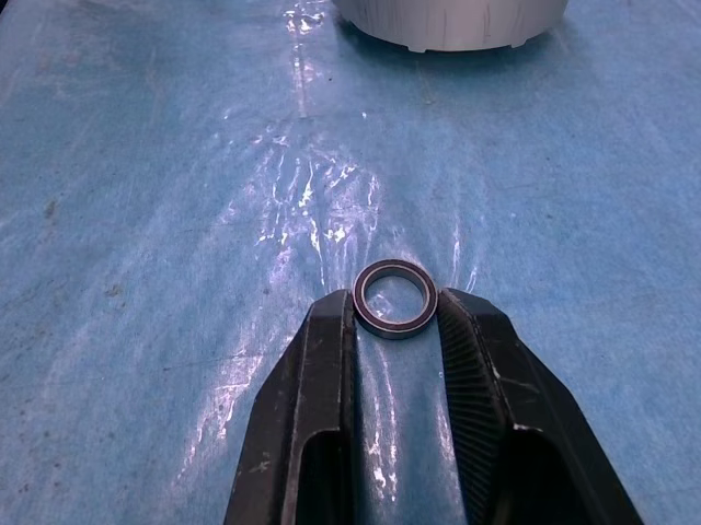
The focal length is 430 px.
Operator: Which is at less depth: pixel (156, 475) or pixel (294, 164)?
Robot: pixel (156, 475)
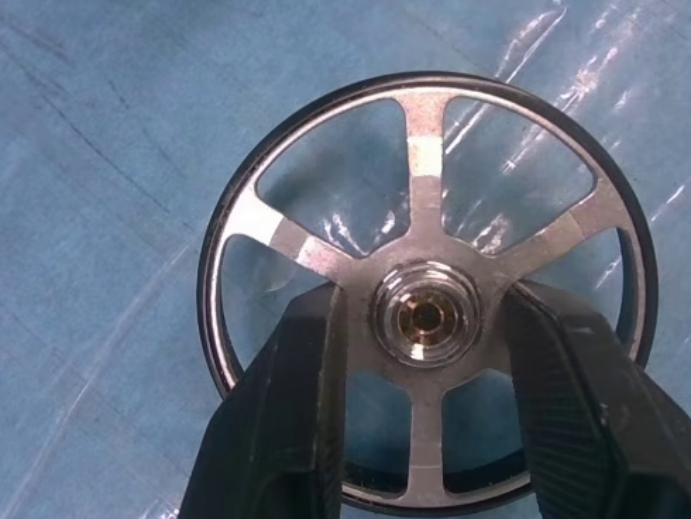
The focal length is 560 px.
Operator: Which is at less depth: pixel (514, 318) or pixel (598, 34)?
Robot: pixel (514, 318)
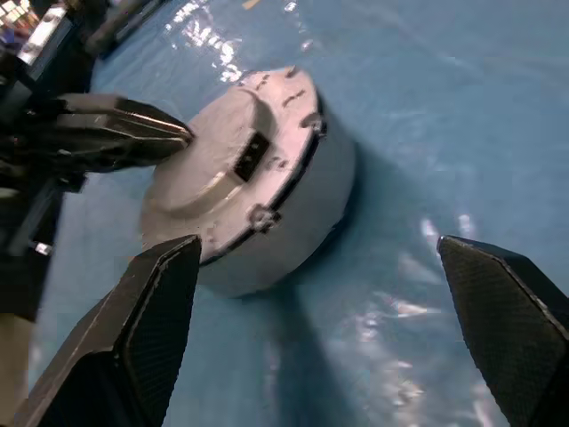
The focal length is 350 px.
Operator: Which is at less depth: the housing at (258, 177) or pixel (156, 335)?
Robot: pixel (156, 335)
